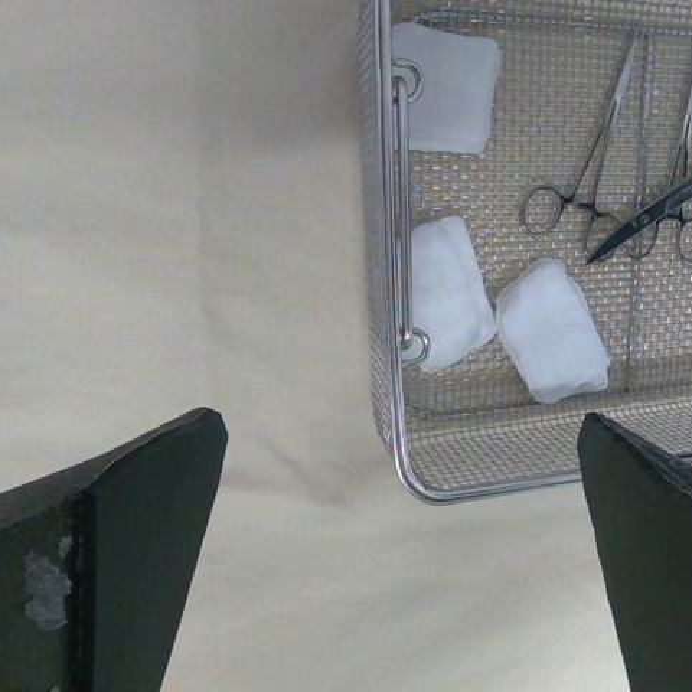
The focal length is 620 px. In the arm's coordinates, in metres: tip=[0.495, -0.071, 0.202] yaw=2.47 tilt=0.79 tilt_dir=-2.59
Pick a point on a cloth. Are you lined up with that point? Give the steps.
Cloth: pixel (103, 216)
Going straight down, the gripper lands at: (299, 330)
Offset right in the picture ≈ -0.088 m
Offset up in the picture ≈ 0.055 m
Picture right, in the arm's axes = (cos(yaw), sin(yaw)) = (cos(2.47), sin(2.47)) = (-0.783, 0.622)
Picture up, in the arm's axes = (-sin(yaw), cos(yaw)) = (-0.622, -0.783)
Move = offset right × picture right + offset up × picture up = -0.088 × (-0.783, 0.622) + 0.055 × (-0.622, -0.783) = (0.035, -0.098) m
Target = tip + move = (0.495, -0.071) + (0.035, -0.098) = (0.530, -0.169) m
Length of the move = √(0.035² + (-0.098)²) = 0.104 m
Lined up (within 0.02 m)? 0.104 ≥ 0.02, so no
